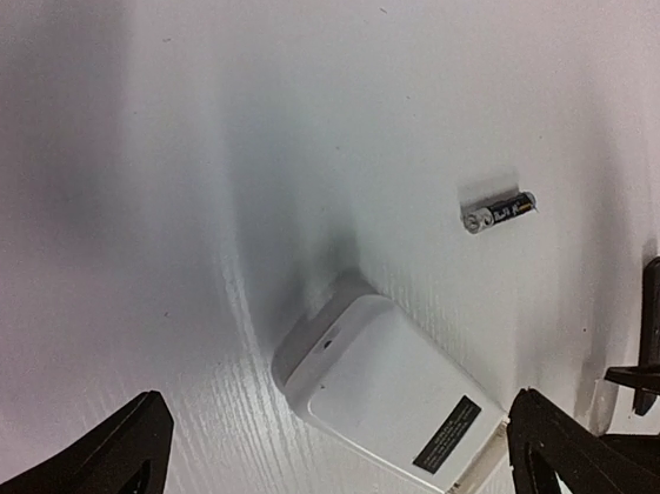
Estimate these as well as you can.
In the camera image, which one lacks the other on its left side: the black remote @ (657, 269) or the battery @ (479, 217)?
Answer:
the battery
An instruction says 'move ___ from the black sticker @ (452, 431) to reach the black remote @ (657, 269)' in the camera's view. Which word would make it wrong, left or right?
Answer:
left
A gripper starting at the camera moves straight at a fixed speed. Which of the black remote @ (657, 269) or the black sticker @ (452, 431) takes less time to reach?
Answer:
the black sticker
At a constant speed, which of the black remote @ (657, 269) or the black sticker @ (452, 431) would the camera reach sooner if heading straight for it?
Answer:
the black sticker
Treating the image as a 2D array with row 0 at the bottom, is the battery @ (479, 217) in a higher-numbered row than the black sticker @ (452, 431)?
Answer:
yes
